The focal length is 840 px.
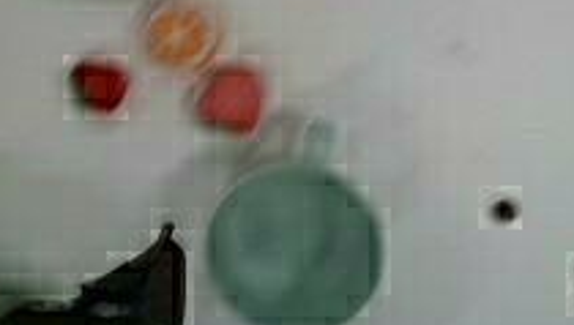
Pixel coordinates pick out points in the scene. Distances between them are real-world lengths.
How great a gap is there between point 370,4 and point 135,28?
17.1 centimetres

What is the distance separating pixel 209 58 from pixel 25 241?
189 millimetres

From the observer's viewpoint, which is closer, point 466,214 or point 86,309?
point 86,309

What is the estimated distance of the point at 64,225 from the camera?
601 mm

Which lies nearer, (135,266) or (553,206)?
(135,266)

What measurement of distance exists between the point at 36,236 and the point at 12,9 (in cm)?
16.5

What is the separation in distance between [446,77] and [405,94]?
32mm

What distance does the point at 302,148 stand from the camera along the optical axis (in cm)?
61.1

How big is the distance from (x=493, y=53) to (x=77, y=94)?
0.302 m

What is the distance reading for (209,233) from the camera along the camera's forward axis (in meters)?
0.599

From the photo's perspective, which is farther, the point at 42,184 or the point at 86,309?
the point at 42,184

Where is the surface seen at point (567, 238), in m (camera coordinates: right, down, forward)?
(0.198, 0.054, 0.625)

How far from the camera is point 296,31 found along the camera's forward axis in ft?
1.991

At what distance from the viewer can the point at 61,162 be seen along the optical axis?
600mm

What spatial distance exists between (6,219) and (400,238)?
285 mm

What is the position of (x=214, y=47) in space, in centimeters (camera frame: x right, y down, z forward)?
(-5.3, -8.3, 60.4)

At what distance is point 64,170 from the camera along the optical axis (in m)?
0.600

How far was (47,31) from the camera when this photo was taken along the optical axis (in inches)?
23.30

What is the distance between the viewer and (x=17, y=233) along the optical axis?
60.4cm

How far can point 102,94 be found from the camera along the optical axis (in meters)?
0.596

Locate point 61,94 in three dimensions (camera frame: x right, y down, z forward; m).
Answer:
(-0.164, -0.049, 0.598)
